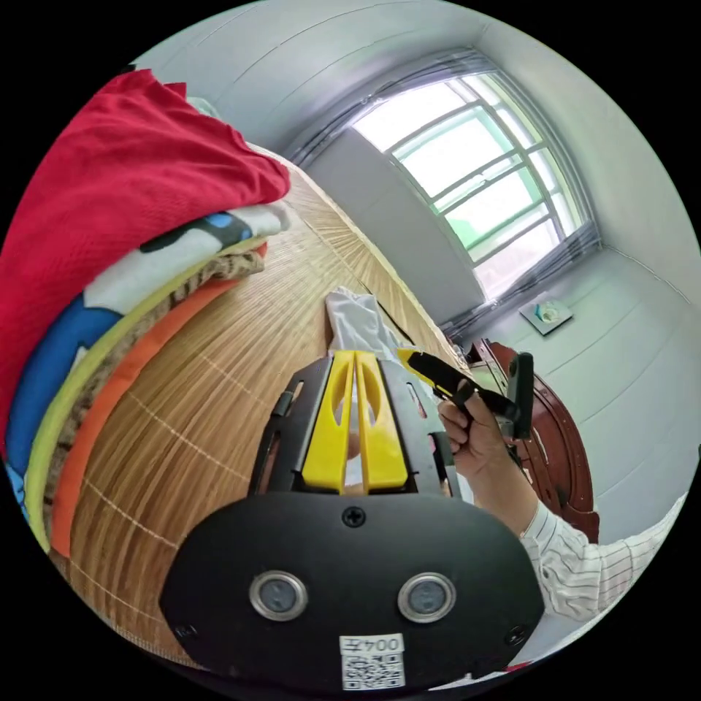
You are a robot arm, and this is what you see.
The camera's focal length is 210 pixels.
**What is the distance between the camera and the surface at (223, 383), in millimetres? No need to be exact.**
189 millimeters

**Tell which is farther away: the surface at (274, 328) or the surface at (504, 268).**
the surface at (504, 268)

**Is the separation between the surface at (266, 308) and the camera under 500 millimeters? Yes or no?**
yes

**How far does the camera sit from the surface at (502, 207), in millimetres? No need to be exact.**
1769 millimeters

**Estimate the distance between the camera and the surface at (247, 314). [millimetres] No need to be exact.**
260 millimeters

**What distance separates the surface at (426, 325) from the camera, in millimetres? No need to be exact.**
1500 millimeters

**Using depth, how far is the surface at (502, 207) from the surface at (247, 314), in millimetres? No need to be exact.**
3154 millimeters

